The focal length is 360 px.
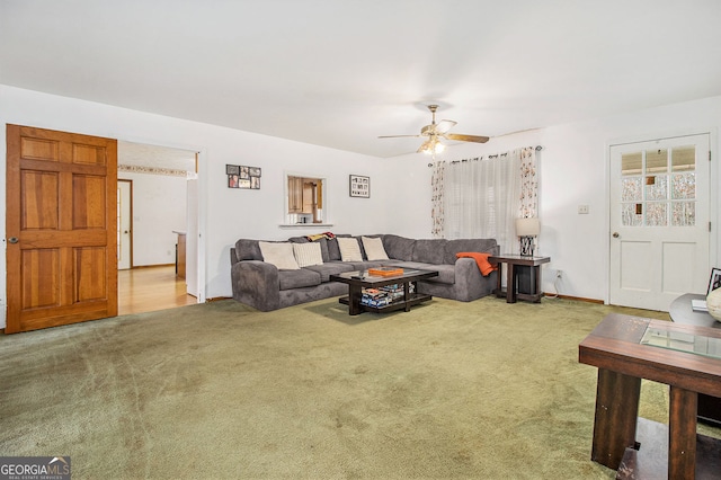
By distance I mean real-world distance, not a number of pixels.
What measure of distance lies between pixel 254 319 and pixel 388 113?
2.81m

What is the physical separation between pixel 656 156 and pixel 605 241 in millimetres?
1112

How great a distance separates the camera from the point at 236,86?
349 cm

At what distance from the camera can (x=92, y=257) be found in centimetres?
393

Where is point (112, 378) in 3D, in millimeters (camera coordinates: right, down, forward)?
(-1677, 932, 2449)

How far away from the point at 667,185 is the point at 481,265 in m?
2.24

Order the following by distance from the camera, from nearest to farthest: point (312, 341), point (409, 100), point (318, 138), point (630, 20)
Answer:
point (630, 20)
point (312, 341)
point (409, 100)
point (318, 138)

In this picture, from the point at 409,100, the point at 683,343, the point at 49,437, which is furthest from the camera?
the point at 409,100

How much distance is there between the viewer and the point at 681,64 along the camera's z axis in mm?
3045

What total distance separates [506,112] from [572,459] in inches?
147

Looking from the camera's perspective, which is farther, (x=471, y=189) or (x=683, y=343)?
(x=471, y=189)

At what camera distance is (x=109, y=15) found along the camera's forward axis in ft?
7.62

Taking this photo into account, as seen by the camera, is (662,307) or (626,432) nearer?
(626,432)

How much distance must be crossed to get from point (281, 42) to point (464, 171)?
13.0 feet

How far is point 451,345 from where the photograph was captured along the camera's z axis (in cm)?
307

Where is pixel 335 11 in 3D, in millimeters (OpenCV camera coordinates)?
(-160, -1436, 2283)

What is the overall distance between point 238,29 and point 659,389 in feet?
11.9

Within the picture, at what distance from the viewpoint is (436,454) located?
5.33ft

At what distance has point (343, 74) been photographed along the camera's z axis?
3230 millimetres

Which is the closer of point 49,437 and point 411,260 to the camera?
point 49,437

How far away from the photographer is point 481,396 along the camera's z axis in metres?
2.18

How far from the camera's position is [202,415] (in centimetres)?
196

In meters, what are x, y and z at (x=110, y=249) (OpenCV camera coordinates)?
(-2.79, 0.11, 4.06)
